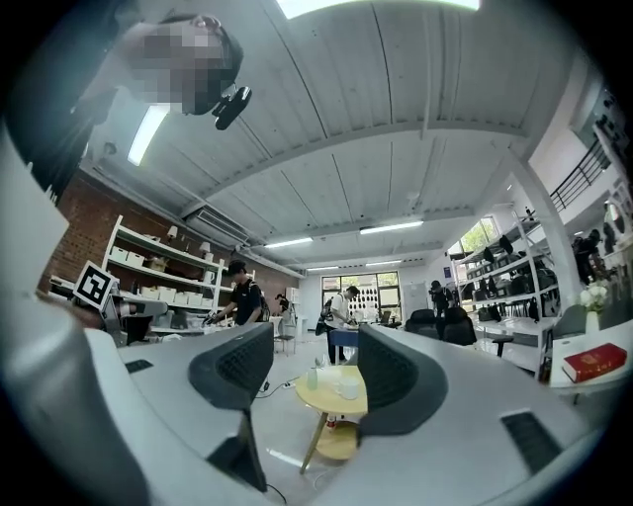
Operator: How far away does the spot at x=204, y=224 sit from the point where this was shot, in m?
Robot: approx. 2.72m
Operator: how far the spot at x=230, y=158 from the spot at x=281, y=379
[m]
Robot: approx. 3.48m
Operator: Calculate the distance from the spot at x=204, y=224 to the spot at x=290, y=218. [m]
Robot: approx. 1.88m
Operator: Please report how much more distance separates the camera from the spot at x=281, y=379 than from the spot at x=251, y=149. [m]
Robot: approx. 0.37m
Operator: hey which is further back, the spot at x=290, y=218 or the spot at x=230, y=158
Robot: the spot at x=290, y=218
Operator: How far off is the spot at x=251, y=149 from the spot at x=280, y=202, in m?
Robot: approx. 1.14m
